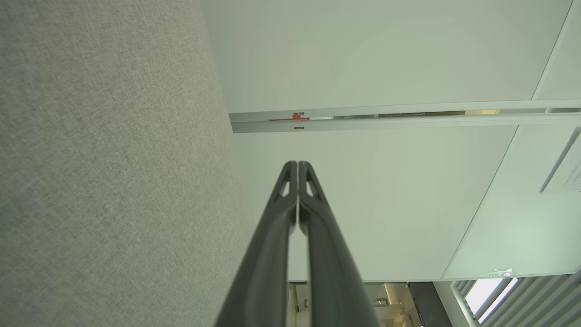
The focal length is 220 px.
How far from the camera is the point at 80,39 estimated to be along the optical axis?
139 mm

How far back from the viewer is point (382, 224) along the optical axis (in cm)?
99.6

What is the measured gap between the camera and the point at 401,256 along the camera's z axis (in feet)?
3.670

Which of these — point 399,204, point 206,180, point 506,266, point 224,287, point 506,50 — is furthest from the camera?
point 506,266

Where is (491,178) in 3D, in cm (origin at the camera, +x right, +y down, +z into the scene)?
(77.9, 8.9, 83.3)

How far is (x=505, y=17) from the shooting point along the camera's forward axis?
55.1 cm

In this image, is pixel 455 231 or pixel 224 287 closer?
pixel 224 287

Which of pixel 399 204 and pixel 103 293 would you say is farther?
pixel 399 204

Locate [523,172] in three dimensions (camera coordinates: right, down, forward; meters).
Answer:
(0.886, 0.067, 0.803)

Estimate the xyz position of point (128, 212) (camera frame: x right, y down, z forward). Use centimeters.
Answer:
(-13.3, 4.7, 17.5)

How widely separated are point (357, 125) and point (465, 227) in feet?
2.364

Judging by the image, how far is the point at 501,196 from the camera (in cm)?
86.9

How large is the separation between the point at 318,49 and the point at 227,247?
561 millimetres

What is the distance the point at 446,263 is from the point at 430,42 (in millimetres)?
1071

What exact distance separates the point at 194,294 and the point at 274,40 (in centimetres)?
62.0

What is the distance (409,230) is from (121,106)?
45.39 inches

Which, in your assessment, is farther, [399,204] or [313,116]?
[399,204]

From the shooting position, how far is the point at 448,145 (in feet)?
2.528

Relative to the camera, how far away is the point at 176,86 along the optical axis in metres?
0.244

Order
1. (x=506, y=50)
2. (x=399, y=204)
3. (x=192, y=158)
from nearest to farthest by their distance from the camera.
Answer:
(x=192, y=158) → (x=506, y=50) → (x=399, y=204)

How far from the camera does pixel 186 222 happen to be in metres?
0.252

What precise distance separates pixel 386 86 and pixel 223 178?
0.568 meters

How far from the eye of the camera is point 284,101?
0.715m
